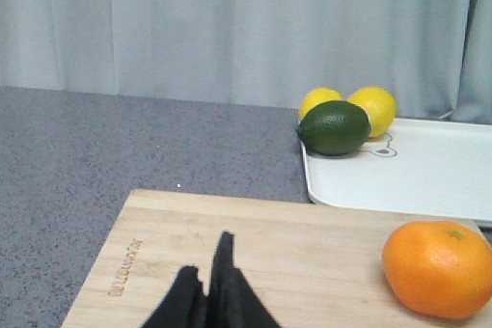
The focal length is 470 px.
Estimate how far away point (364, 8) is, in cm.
66.9
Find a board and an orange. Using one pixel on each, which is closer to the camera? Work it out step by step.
Board: at (196, 255), depth ≈ 38.5 cm
Orange: at (441, 267), depth ≈ 31.2 cm
Compare the depths: 31.2 < 38.5
Closer to the camera: orange
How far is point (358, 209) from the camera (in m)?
0.46
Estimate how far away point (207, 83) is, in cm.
74.8
